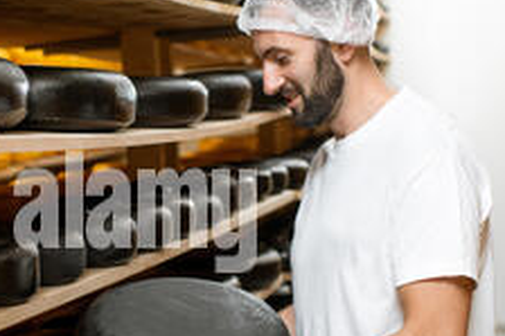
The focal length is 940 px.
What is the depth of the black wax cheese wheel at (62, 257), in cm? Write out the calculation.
Endpoints: (61, 234), (61, 285)
Real size ≈ 11.1 cm
Size in the image = 285 - 234 = 51 px
Depth = focal length * real size / size in the image = 940 * 11.1 / 51 = 204.6 cm
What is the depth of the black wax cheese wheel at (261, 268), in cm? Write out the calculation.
Endpoints: (280, 252), (244, 289)
Real size ≈ 20.0 cm
Size in the image = sqrt((280 - 244)^2 + (289 - 252)^2) = 52 px
Depth = focal length * real size / size in the image = 940 * 20.0 / 52 = 361.5 cm
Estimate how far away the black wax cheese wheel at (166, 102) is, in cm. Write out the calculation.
Endpoints: (136, 102), (208, 102)
Real size ≈ 19.2 cm
Size in the image = 208 - 136 = 72 px
Depth = focal length * real size / size in the image = 940 * 19.2 / 72 = 250.7 cm
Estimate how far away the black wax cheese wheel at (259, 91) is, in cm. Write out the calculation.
Endpoints: (259, 69), (266, 110)
Real size ≈ 15.6 cm
Size in the image = sqrt((266 - 259)^2 + (110 - 69)^2) = 42 px
Depth = focal length * real size / size in the image = 940 * 15.6 / 42 = 349.1 cm
